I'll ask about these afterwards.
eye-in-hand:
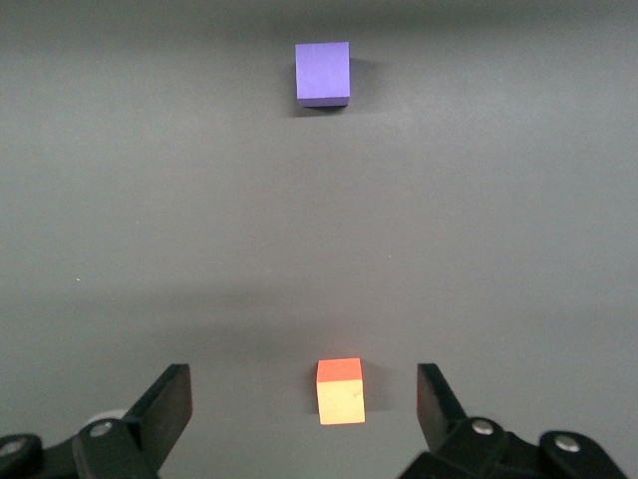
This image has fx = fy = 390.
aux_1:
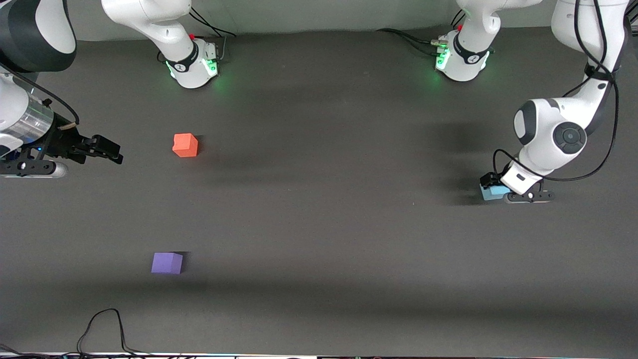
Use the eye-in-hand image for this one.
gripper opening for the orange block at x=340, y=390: 6 cm.
